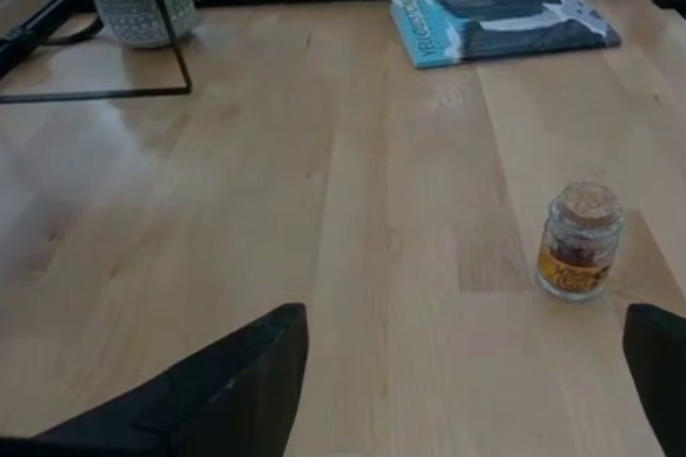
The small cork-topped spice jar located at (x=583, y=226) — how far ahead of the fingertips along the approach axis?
16.0 centimeters
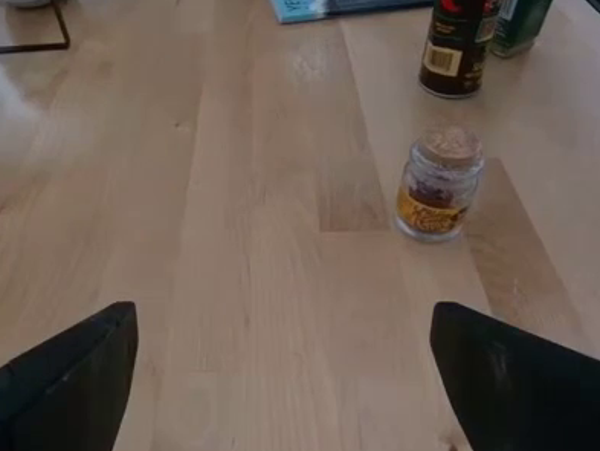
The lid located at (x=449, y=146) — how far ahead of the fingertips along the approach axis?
16.6 centimeters
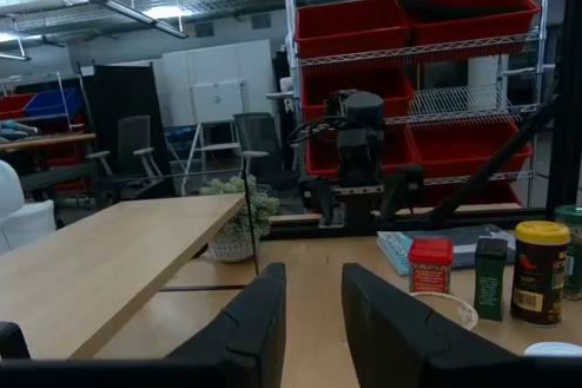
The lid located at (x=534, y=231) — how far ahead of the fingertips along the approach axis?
26.9 centimeters
